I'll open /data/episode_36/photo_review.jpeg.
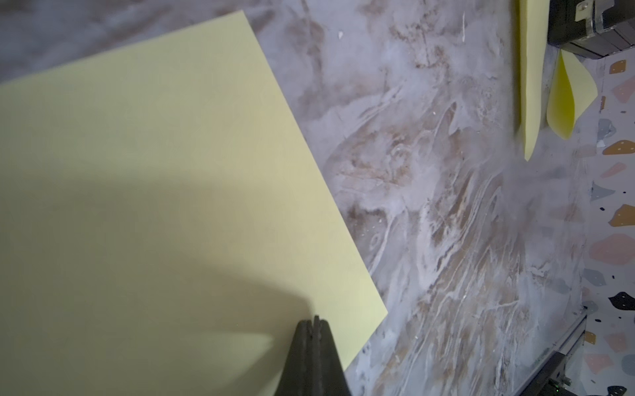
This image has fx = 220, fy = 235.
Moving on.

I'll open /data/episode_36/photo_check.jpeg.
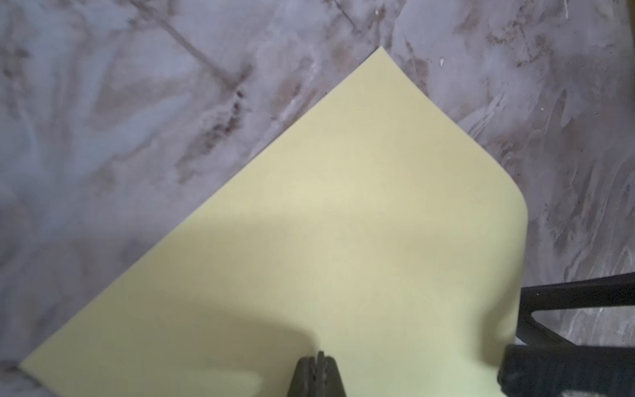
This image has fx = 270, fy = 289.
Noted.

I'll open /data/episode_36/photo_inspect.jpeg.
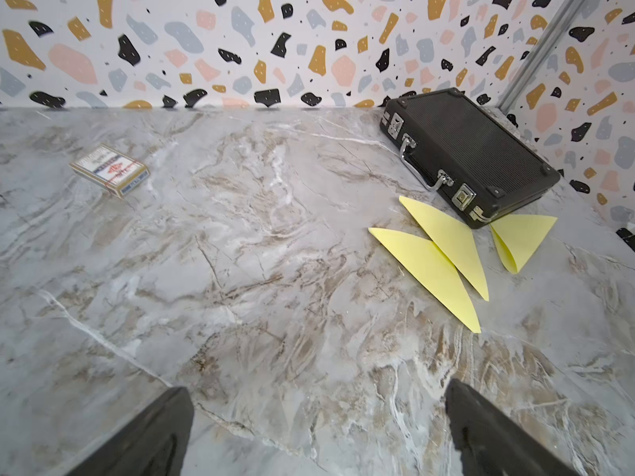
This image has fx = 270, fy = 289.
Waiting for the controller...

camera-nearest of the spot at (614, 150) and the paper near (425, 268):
the paper near (425, 268)
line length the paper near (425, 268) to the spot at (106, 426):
42 centimeters
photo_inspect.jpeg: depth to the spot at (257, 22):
48 centimeters
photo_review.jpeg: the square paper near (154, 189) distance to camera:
7 centimeters
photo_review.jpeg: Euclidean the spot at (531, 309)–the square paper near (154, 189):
38 centimeters
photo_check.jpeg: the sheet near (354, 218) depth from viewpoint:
10 centimeters
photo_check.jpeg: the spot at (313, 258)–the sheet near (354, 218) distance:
2 centimeters
